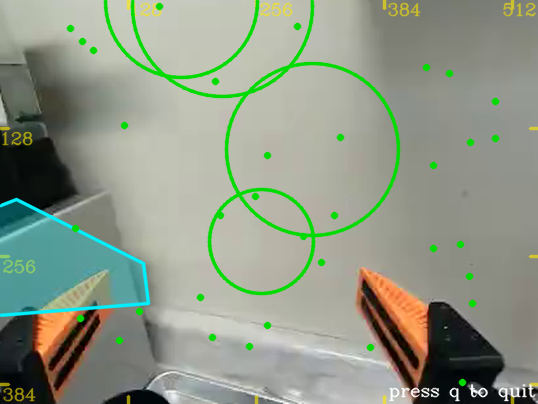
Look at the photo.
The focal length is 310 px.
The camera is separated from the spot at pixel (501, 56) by 28.1 cm.
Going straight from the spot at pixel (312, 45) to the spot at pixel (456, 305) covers 31.8 cm.
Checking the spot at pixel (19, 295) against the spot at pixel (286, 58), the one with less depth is the spot at pixel (19, 295).
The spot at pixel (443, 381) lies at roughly 11.7 cm from the camera.
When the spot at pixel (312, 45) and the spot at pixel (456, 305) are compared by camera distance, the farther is the spot at pixel (456, 305).
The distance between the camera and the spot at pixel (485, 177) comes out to 31.6 cm.
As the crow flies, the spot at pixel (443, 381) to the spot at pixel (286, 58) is 29.8 cm.
